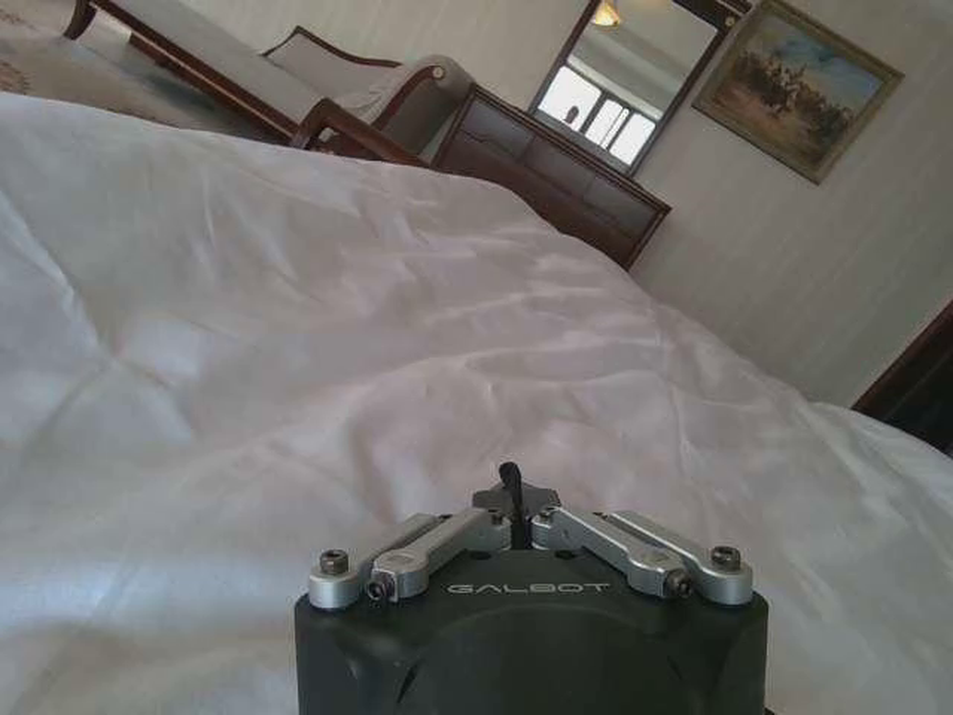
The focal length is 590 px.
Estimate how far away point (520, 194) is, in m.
2.95
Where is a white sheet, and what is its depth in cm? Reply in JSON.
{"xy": [273, 353], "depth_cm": 27.7}
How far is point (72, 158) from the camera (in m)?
0.25
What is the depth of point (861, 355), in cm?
328.6
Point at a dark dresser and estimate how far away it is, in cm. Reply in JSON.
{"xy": [495, 142], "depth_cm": 291.3}
